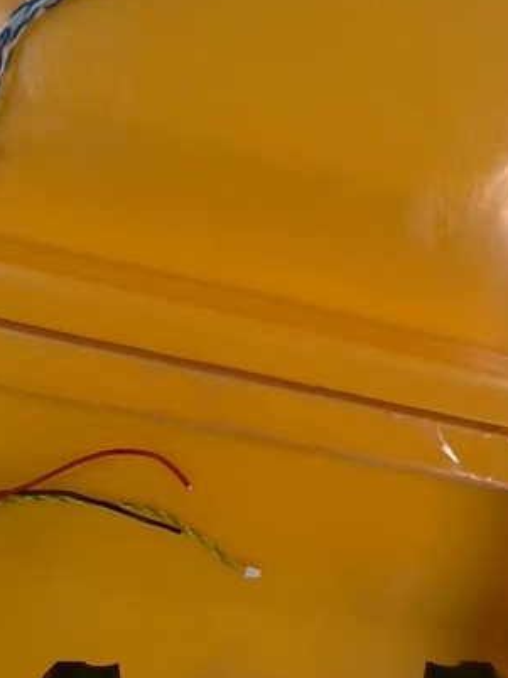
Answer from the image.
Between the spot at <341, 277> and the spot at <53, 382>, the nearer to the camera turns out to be the spot at <53, 382>.
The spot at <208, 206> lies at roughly 9.6 inches from the camera.
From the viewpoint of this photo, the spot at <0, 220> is 9.4 inches away.
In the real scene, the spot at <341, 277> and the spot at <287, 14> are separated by 3.7 inches, point to point.
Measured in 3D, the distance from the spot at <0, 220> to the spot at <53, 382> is 3.4 inches.
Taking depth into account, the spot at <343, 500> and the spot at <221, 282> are 3.8 inches apart.
